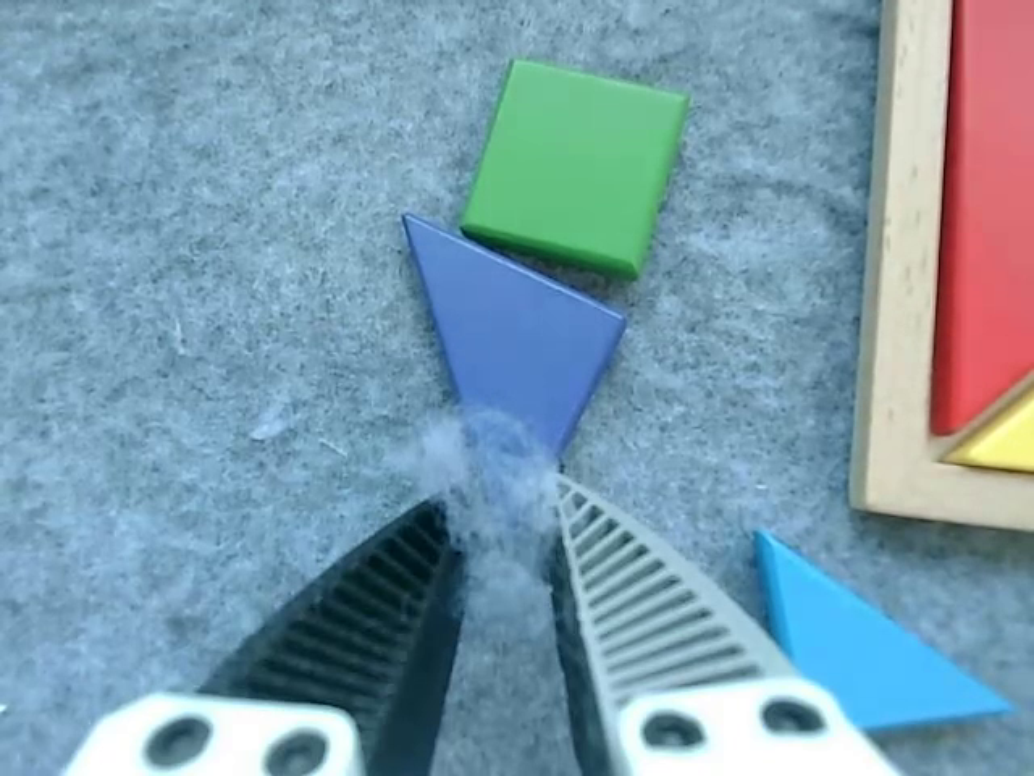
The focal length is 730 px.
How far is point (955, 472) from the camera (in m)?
0.12
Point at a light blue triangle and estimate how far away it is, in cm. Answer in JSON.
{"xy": [842, 639], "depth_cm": 11.8}
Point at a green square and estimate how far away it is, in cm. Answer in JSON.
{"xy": [575, 165], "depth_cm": 13.3}
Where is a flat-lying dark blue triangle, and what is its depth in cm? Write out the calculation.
Pixel: (512, 333)
Endpoints: (455, 390), (518, 265)
Size in the image = sqrt((518 - 455)^2 + (390 - 265)^2) = 140 px
True size: about 2.5 cm
Distance = focal length * true size / size in the image = 730 * 2.5 / 140 = 13.0 cm
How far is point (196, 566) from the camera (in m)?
0.14
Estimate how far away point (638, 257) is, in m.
0.13
